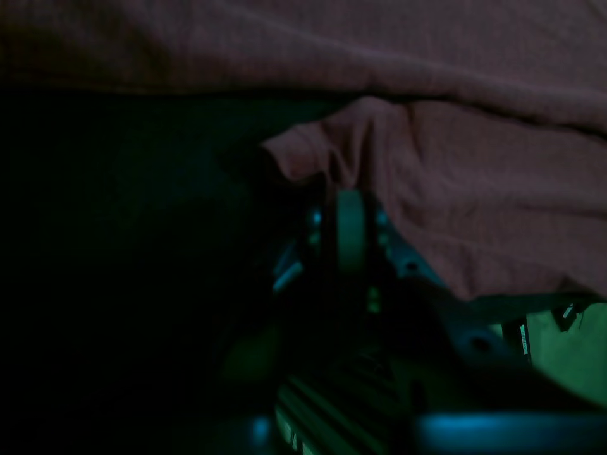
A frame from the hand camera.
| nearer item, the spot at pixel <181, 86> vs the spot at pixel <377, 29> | The spot at pixel <181, 86>. |
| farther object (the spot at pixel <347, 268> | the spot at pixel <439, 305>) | The spot at pixel <347, 268>. |
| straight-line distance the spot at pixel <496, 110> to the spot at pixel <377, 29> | 7.2 cm. |
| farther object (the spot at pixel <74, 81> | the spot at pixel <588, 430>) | The spot at pixel <74, 81>. |
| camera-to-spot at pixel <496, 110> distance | 16.4 cm. |
